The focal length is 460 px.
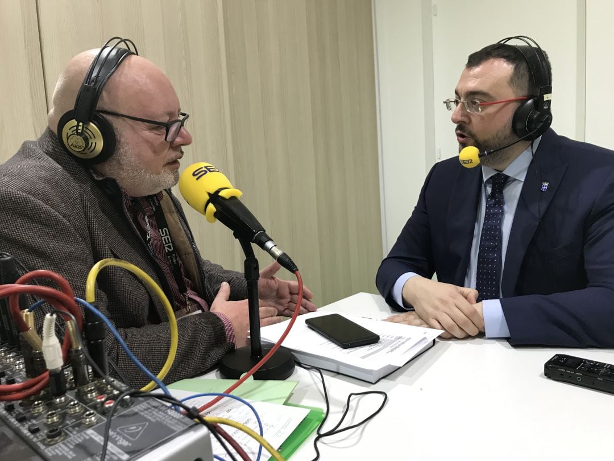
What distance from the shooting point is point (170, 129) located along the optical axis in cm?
122

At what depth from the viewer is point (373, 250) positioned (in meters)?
3.49

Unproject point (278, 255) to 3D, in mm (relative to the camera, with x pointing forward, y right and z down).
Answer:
(836, -52, 46)

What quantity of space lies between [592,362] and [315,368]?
539 mm

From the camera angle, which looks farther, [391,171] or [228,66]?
[391,171]

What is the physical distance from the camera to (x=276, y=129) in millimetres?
2631

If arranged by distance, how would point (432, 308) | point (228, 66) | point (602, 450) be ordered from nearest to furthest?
point (602, 450) → point (432, 308) → point (228, 66)

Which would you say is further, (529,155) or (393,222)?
(393,222)

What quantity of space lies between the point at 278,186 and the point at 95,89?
63.4 inches

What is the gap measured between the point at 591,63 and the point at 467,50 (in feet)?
2.48

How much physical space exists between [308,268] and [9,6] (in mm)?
1944

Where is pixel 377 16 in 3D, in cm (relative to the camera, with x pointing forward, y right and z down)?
(332, 51, -154)

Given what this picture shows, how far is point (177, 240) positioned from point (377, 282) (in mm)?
648

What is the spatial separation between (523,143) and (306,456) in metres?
1.27

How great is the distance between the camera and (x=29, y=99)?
164cm

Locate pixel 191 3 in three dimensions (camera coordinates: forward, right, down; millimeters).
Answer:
(2109, -529, -1039)

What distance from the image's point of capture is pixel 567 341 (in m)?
1.02

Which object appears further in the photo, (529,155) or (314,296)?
(314,296)

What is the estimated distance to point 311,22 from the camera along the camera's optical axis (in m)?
2.81

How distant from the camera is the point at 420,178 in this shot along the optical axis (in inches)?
133

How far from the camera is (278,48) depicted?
261 centimetres

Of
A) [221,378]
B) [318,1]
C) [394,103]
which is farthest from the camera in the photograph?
[394,103]

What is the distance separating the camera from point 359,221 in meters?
3.32
